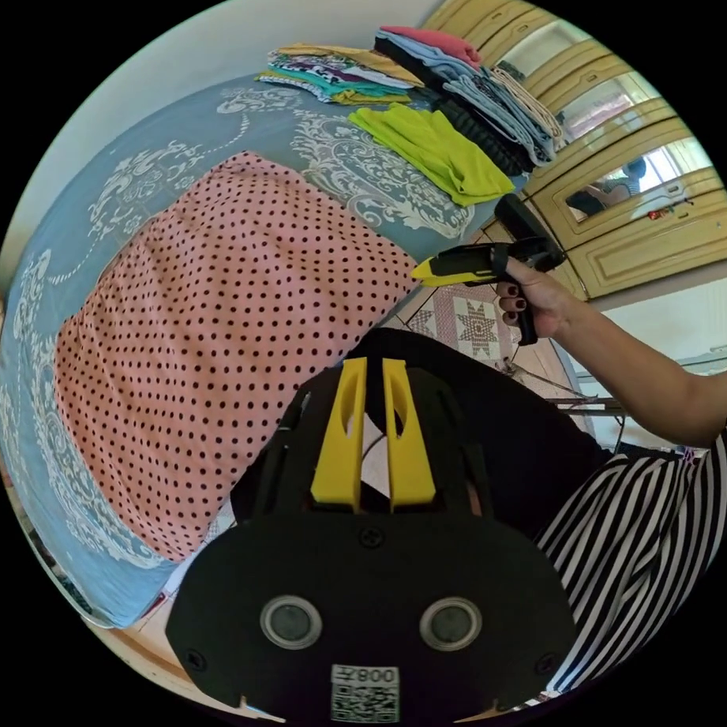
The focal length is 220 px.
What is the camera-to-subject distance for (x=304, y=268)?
0.251 metres

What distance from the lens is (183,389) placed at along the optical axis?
19.5 cm

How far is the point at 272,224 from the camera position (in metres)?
0.242

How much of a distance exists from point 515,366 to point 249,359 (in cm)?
129.6

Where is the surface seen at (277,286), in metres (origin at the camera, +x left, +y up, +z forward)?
(0.101, 0.091, 0.241)

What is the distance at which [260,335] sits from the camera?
0.759 feet

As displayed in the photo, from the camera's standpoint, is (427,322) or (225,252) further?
(427,322)

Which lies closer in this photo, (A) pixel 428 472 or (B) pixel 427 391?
(A) pixel 428 472

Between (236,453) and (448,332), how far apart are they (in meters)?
0.988

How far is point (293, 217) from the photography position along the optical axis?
0.249 m

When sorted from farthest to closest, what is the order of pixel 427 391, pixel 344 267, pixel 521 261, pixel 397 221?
pixel 397 221 > pixel 344 267 > pixel 521 261 > pixel 427 391

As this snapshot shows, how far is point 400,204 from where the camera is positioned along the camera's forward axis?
332 millimetres

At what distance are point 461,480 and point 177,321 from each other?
30.0 centimetres

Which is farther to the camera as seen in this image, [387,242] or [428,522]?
[387,242]

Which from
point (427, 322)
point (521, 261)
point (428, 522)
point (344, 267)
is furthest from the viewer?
point (427, 322)

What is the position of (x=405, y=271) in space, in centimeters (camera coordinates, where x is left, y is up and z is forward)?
(-5.6, 12.5, 28.3)

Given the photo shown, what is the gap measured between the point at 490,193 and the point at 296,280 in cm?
53.0

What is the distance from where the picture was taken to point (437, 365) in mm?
242

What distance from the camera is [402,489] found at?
62mm

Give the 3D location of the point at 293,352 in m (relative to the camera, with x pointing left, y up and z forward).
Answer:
(0.076, 0.012, 0.234)

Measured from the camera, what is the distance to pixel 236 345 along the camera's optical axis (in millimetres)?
222

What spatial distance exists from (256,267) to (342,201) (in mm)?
184

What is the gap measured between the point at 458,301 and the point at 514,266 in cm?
93.5
